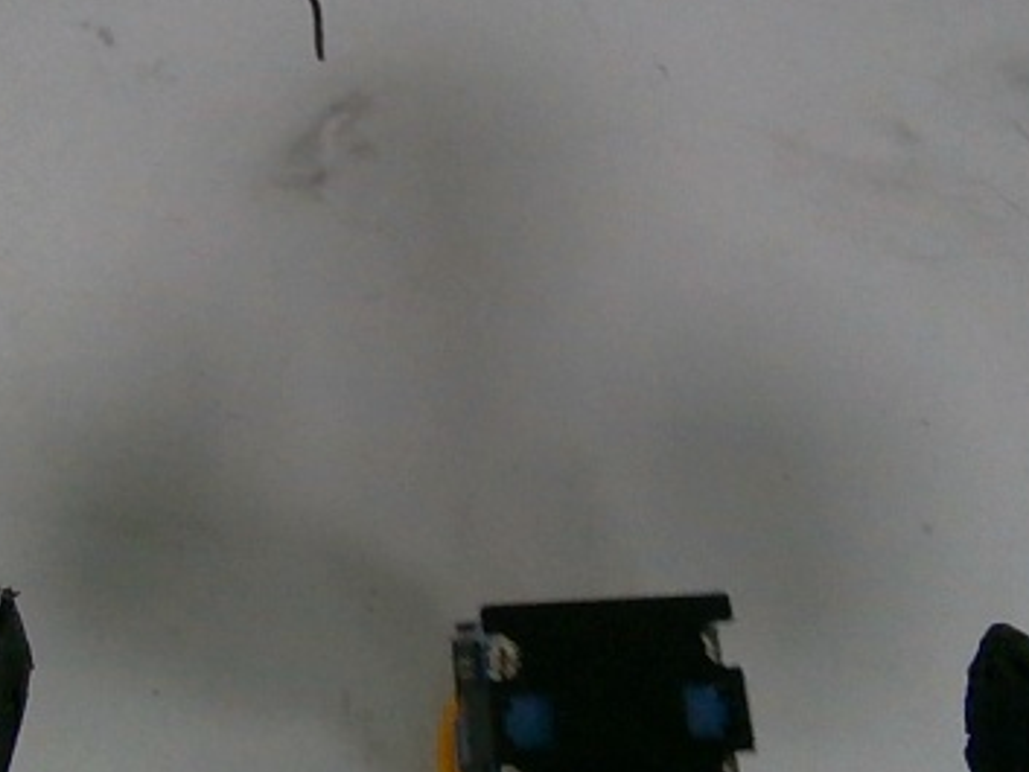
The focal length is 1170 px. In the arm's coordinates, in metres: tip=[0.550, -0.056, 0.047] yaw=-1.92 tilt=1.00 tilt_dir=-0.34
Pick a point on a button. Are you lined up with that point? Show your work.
Button: at (607, 723)
Spot straight below the gripper: (442, 727)
Offset right in the image ≈ 0.019 m
Offset up in the image ≈ 0.000 m
Image right, in the arm's axes = (cos(yaw), sin(yaw)) = (cos(-1.92), sin(-1.92)) = (-0.342, -0.940)
Image up, in the arm's axes = (-sin(yaw), cos(yaw)) = (0.940, -0.342)
Move = offset right × image right + offset up × image up = 0.019 × (-0.342, -0.940) + 0.000 × (0.940, -0.342) = (-0.006, -0.018) m
Target = tip + move = (0.550, -0.056) + (-0.006, -0.018) = (0.544, -0.074) m
Length of the move = √((-0.006)² + (-0.018)²) = 0.019 m
Lined up (within 0.02 m)? 0.019 < 0.02, so yes
